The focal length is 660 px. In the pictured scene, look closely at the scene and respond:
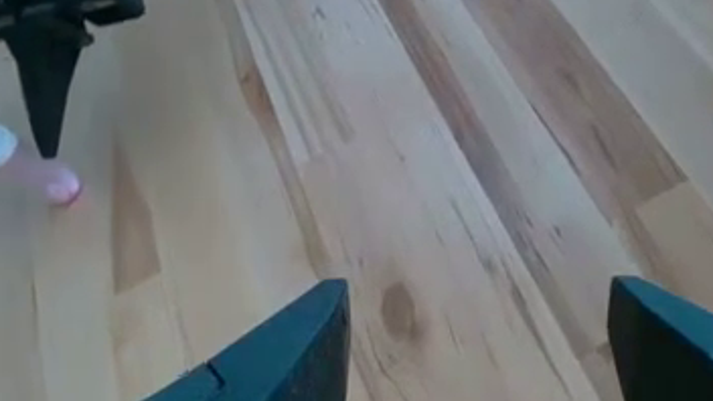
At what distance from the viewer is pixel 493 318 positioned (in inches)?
12.03

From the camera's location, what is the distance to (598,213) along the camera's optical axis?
1.009 ft

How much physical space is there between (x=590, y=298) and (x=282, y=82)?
0.231 meters

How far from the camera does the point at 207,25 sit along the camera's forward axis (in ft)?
1.525

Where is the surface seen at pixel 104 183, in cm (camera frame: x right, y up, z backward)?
(-15.8, 1.1, -43.4)

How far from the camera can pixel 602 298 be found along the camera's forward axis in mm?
291

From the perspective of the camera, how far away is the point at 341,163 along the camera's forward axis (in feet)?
1.231

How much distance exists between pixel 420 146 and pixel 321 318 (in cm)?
28.0

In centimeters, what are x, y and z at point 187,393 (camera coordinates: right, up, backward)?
(-1.7, -2.0, -6.9)

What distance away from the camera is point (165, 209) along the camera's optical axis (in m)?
0.406

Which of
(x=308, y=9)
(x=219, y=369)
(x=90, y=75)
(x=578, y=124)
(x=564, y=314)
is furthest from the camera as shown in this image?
(x=90, y=75)

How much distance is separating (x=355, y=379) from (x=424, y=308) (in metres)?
0.047

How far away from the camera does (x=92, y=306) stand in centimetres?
39.4

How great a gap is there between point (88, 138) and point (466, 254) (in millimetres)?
277

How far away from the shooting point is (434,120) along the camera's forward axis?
1.197 feet

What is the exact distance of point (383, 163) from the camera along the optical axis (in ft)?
1.196

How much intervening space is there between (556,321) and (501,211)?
0.062 m

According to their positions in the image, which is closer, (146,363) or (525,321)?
(525,321)

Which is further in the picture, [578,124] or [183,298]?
[183,298]

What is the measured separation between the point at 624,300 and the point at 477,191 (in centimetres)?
24.3

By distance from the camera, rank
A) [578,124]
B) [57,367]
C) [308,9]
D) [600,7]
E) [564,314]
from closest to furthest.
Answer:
[564,314]
[578,124]
[600,7]
[57,367]
[308,9]

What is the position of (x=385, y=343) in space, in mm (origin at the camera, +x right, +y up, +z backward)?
(15, -69, -320)
